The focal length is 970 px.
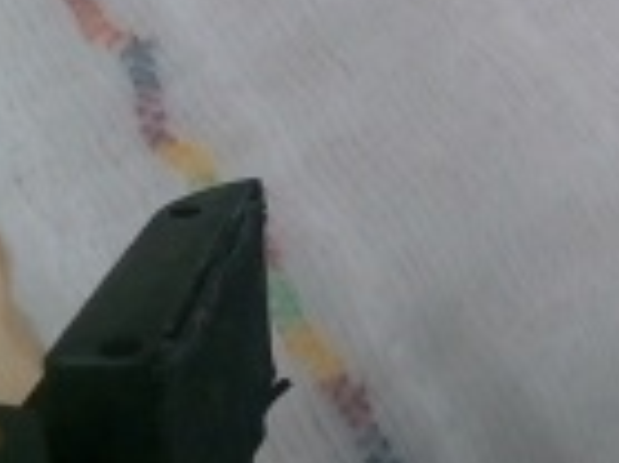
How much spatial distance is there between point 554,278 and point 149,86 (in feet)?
0.234

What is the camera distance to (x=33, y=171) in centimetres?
15.3

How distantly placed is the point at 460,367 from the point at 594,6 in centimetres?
7.3

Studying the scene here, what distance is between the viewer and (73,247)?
148 mm

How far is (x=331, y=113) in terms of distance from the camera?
0.518 feet

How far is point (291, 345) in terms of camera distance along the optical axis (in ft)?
0.466

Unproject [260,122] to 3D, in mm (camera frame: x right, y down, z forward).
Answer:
(-7, -18, 157)

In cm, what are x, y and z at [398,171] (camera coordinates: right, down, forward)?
(1.5, -1.0, 15.4)

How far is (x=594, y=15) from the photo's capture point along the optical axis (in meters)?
0.167

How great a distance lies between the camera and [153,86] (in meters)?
0.160

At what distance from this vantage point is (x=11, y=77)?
160mm

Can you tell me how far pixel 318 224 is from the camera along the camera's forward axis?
0.492 feet

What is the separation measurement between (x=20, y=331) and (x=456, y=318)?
0.062m

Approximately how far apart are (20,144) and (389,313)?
6.2 centimetres

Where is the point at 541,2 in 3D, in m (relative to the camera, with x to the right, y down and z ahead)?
(0.042, -0.041, 0.168)

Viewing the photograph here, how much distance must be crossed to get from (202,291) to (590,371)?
8.0 cm

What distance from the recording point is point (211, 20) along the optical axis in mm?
165
